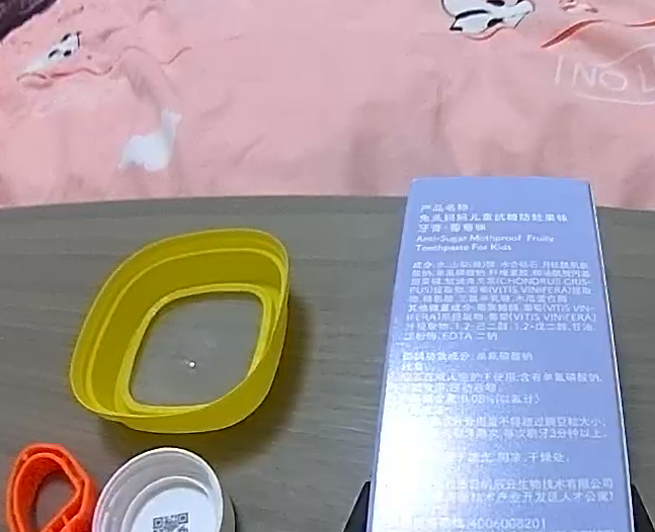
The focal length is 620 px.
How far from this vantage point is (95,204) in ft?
0.92

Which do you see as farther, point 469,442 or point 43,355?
point 43,355

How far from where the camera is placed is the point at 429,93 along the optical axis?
1.334 feet

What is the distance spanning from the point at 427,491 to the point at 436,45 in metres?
0.42

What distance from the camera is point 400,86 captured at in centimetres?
41.2

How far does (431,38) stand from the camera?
468 millimetres

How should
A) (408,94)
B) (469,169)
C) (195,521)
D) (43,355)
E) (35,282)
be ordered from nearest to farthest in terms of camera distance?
1. (195,521)
2. (43,355)
3. (35,282)
4. (469,169)
5. (408,94)

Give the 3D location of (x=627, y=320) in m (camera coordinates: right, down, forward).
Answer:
(0.085, 0.015, 0.163)

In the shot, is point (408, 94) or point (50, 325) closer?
point (50, 325)

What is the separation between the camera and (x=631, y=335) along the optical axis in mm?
159

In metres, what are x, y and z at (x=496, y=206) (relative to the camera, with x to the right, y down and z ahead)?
(0.038, -0.014, 0.136)

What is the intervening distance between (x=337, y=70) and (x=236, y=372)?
319mm

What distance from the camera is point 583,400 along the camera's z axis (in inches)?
3.87

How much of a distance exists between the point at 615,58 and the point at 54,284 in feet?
1.22

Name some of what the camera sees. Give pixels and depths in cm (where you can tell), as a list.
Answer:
- handle (60, 527): 15.1 cm
- white bottle cap (166, 522): 15.6 cm
- yellow oval lid ring (186, 345)
- long light-blue toothpaste box (500, 476): 9.3 cm

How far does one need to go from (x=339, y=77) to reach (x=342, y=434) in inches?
12.99

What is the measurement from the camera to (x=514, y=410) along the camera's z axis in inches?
3.97

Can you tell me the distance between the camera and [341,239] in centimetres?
21.7
